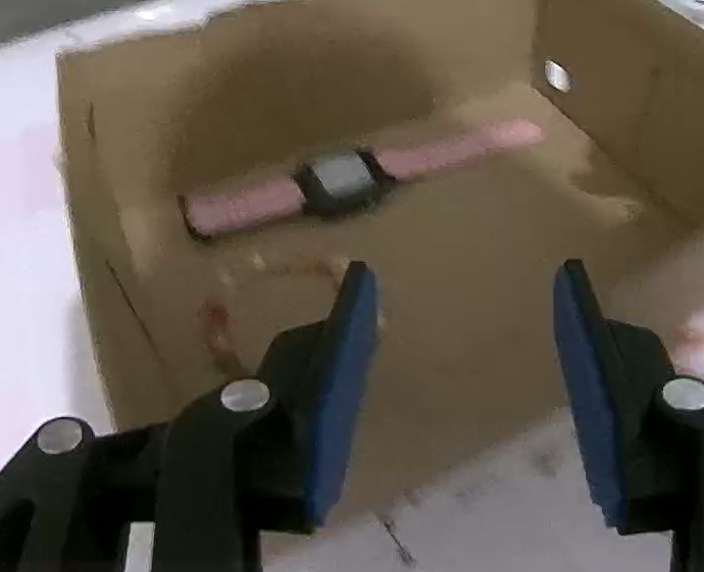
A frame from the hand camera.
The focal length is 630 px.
- whats closer to the camera the surface at (124, 109) or the surface at (302, 161)
- the surface at (124, 109)
- What's the front-to-back distance from the surface at (700, 252) to the surface at (212, 80), relative to the camera?
- 10.9 cm
- Compute the depth of the surface at (86, 409) in camera coordinates.
- 27.6 cm
- Can you tell if the surface at (651, 251) is more than 20 cm away from the camera? Yes or no?
- yes
- What distance separates the surface at (426, 488) from the camera?
- 24.9 cm
